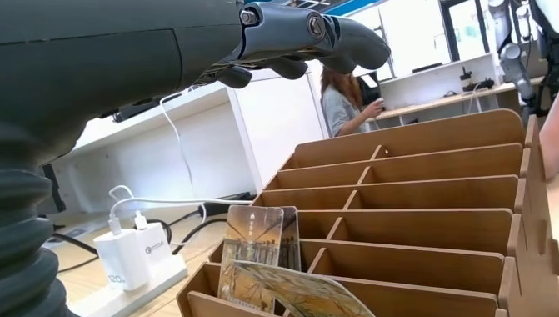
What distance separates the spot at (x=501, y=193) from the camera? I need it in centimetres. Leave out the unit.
19.2

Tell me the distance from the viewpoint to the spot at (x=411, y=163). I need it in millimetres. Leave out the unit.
246

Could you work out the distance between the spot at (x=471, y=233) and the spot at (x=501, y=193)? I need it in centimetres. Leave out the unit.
2.9

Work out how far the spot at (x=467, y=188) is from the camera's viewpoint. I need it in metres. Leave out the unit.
0.205

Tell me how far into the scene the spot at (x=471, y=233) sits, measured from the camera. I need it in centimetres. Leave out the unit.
18.7

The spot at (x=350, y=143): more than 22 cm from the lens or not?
Yes.

